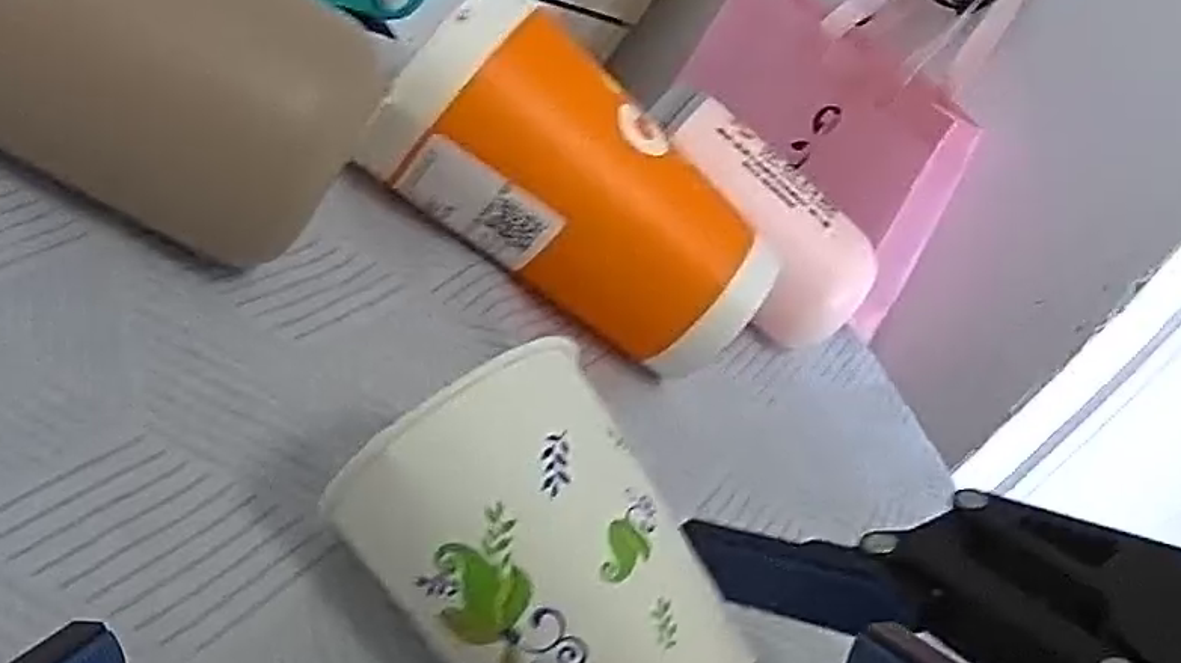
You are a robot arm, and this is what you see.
If we cropped this photo down to only its right half, would the pink bag near (x=849, y=91) still be in it?
yes
Would the test x < width / 2 evaluate to true for the pink bag near (x=849, y=91)?
no
